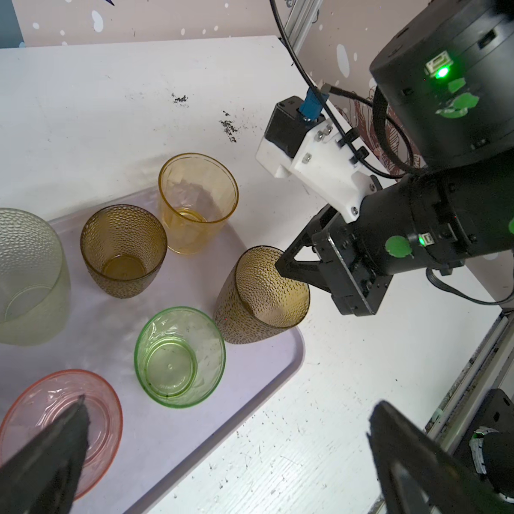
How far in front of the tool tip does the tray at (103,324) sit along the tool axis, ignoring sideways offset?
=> 6.9 inches.
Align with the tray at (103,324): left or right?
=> Left.
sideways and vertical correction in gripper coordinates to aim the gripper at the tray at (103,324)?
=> Left by 4.9 inches; down by 4.3 inches.
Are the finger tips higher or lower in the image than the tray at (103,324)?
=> Lower.
